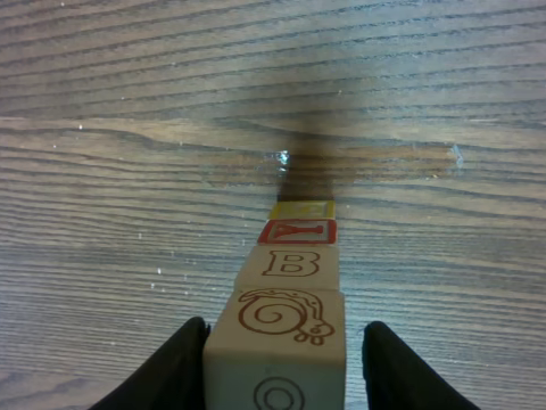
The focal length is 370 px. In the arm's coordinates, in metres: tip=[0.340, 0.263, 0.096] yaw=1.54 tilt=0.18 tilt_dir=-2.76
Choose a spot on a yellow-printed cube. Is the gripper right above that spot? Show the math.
Yellow-printed cube: pixel (297, 210)
Going straight down, the gripper lands at: (295, 339)
Offset right in the picture ≈ -0.006 m
Offset up in the picture ≈ 0.010 m
Picture right, in the arm's axes = (cos(yaw), sin(yaw)) = (cos(1.54), sin(1.54)) = (0.031, 1.000)
Picture up, in the arm's axes = (-sin(yaw), cos(yaw)) = (-1.000, 0.031)
Move = offset right × picture right + offset up × picture up = -0.006 × (0.031, 1.000) + 0.010 × (-1.000, 0.031) = (-0.010, -0.006) m
Target = tip + move = (0.340, 0.263) + (-0.010, -0.006) = (0.330, 0.257) m
Length of the move = √((-0.010)² + (-0.006)²) = 0.012 m
Lined up (within 0.02 m)? 0.012 < 0.02, so yes
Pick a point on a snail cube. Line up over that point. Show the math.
Snail cube: pixel (274, 345)
Going straight down, the gripper lands at: (295, 339)
Offset right in the picture ≈ -0.002 m
Offset up in the picture ≈ 0.011 m
Picture right, in the arm's axes = (cos(yaw), sin(yaw)) = (cos(1.54), sin(1.54)) = (0.031, 1.000)
Picture up, in the arm's axes = (-sin(yaw), cos(yaw)) = (-1.000, 0.031)
Move = offset right × picture right + offset up × picture up = -0.002 × (0.031, 1.000) + 0.011 × (-1.000, 0.031) = (-0.011, -0.002) m
Target = tip + move = (0.340, 0.263) + (-0.011, -0.002) = (0.329, 0.261) m
Length of the move = √((-0.011)² + (-0.002)²) = 0.011 m
Lined up before moving (within 0.02 m)? 0.011 < 0.02, so yes
